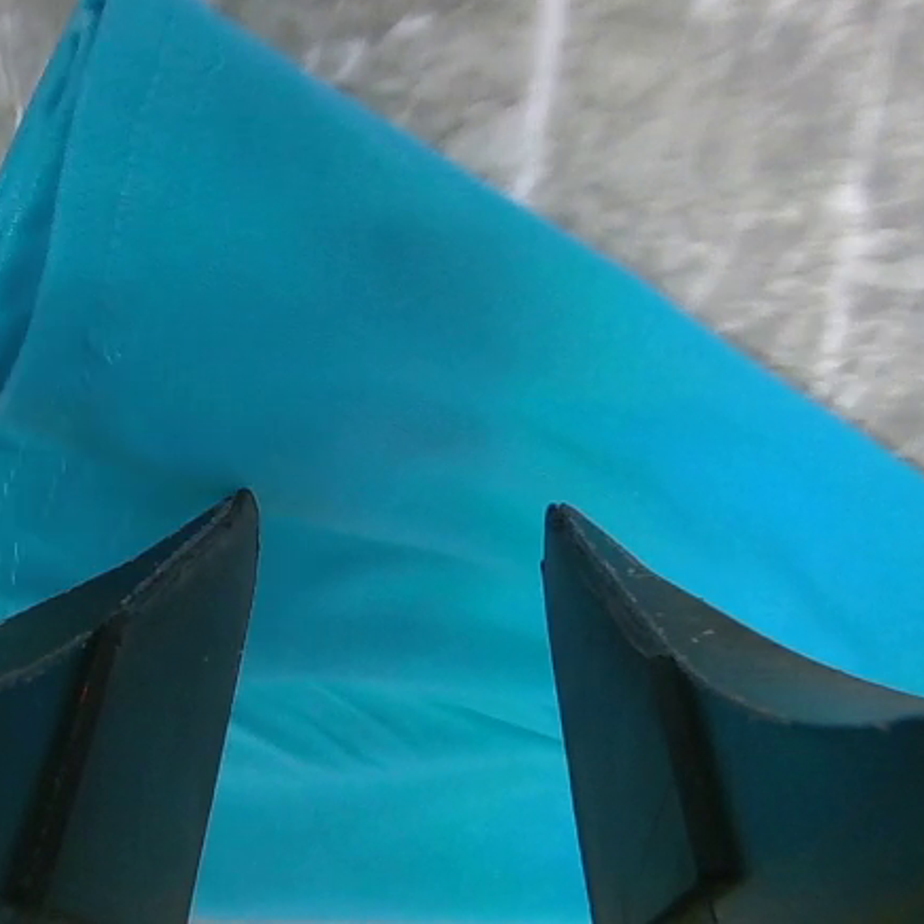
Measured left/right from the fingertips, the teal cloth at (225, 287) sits 4 centimeters left.
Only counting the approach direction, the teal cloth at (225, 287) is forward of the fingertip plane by 4 centimeters.
